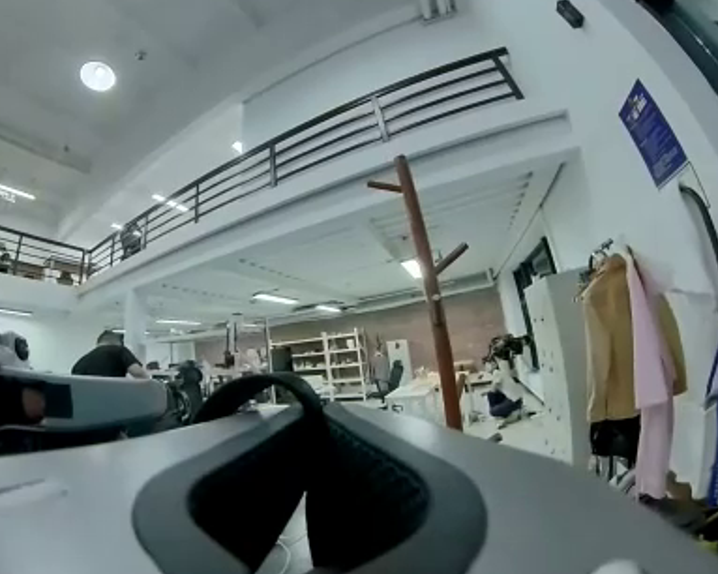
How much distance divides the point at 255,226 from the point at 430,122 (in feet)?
6.69

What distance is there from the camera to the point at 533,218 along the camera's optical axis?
3.35m

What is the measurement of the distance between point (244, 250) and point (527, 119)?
9.628 feet

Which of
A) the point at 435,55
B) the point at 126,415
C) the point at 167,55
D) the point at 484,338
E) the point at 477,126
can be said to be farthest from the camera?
the point at 484,338

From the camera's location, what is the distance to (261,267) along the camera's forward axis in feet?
13.46

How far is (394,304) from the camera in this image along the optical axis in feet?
20.34

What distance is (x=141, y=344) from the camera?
3.50 m

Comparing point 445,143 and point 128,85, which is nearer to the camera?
point 445,143

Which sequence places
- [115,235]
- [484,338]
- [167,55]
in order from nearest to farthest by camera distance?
[167,55] < [115,235] < [484,338]

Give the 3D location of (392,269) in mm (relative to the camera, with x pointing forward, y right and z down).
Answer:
(5019, 602, -313)

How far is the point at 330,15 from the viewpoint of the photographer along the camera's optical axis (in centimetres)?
298.9

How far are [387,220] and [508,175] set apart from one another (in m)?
1.50

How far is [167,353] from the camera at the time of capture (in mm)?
3746

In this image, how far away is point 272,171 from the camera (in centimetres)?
305.3

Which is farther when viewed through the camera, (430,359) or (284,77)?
(430,359)

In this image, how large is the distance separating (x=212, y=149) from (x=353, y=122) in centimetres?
271.3

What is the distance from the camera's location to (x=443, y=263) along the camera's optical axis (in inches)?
25.19

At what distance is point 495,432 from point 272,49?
6301 mm

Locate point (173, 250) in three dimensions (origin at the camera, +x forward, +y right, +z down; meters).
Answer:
(3.172, -2.378, -0.451)

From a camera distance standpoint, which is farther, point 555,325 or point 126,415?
point 555,325

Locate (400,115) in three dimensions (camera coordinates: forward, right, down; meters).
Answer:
(2.575, 0.445, -1.720)

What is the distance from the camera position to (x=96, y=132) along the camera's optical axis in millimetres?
3519

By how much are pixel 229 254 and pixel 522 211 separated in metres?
3.74
